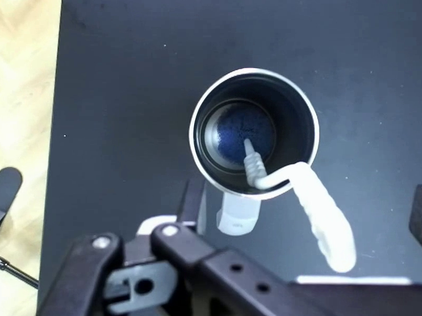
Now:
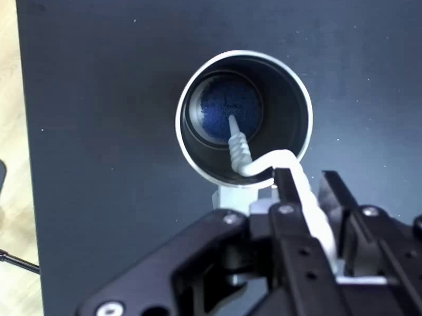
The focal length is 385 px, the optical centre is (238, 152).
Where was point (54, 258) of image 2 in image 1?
[55, 264]
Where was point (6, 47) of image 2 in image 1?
[42, 66]
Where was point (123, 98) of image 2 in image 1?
[144, 116]
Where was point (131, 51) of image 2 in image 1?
[158, 73]
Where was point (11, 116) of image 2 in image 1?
[36, 130]
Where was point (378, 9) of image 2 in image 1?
[395, 58]
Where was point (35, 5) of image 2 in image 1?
[77, 23]
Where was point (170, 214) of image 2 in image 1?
hidden
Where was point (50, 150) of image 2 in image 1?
[68, 157]
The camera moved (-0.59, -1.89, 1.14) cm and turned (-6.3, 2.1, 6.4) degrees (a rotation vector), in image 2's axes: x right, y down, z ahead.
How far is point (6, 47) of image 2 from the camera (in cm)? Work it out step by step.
In image 1: (42, 66)
Lens distortion: small
Without the rotation = (42, 66) rotated by (6.3, -2.1, -6.4) degrees = (7, 43)
Shift in y = 43 - 47 = -4 px, too small to triangulate
Depth by eye ≈ 110.9 cm
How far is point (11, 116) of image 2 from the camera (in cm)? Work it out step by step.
In image 1: (36, 130)
Lens distortion: small
Without the rotation = (36, 130) rotated by (6.3, -2.1, -6.4) degrees = (12, 111)
Shift in y = 111 - 116 = -5 px, too small to triangulate
Depth by eye ≈ 113.7 cm
